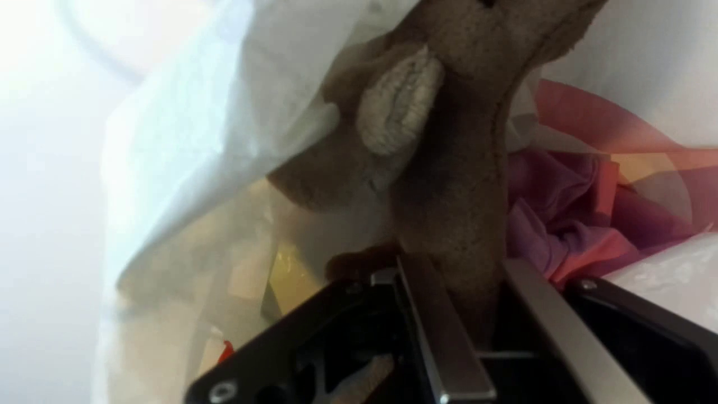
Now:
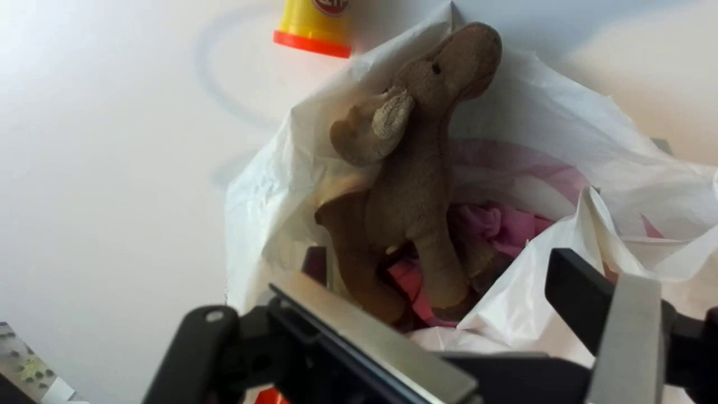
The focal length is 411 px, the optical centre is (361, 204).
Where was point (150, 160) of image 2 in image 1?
[77, 244]
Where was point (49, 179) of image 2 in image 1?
out of view
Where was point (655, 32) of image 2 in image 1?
[697, 79]
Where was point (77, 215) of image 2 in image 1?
[7, 301]
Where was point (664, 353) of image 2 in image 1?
on the gripper
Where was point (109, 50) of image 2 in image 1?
out of view
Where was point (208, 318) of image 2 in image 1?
on the gripper
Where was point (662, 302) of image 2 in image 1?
on the gripper
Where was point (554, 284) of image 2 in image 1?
on the gripper
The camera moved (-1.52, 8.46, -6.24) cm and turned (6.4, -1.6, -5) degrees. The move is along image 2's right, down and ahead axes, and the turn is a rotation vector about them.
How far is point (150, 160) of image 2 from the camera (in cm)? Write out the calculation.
Match in image 1: (77, 244)
Lens distortion: small
Without the rotation = (77, 244) rotated by (-6.4, 1.6, 5) degrees = (86, 265)
Shift in y = 265 - 160 = 105 px
Pixels from centre = 265 - 204 = 61 px
Depth = (focal length · move down - pixels from centre · move ahead) / shift = (411 · 8.46 - 61 · (-6.24)) / 105 = (3477.06 - (-380.64)) / 105 = 3857.7 / 105 = 36.7 cm
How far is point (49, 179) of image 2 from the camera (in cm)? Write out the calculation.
Match in image 1: out of view, so can't triangulate
Estimated depth ≈ 39.4 cm
